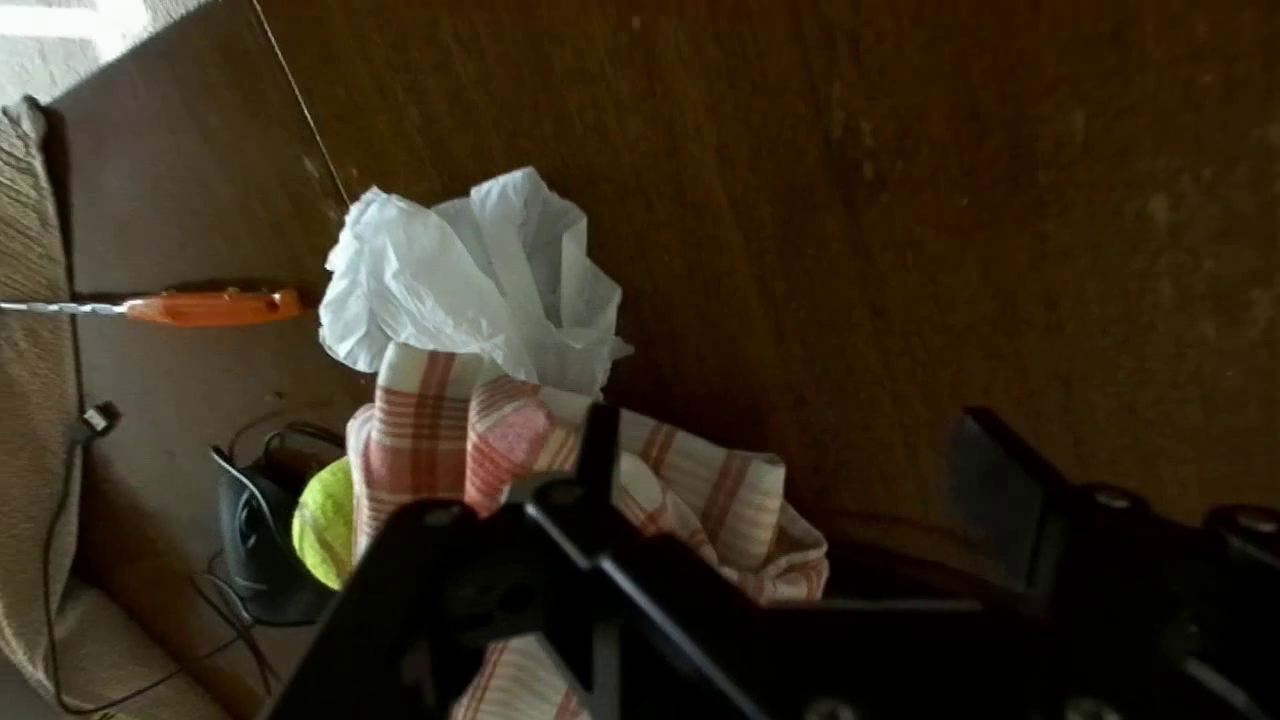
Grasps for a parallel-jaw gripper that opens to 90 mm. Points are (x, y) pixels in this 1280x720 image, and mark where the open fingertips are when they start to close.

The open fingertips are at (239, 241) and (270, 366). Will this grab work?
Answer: Yes

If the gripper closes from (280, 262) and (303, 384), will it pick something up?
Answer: No

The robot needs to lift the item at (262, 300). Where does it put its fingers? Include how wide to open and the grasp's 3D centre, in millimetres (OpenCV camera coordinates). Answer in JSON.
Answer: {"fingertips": [[201, 267], [226, 339]], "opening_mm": 37, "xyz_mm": [-211, -29, 360]}

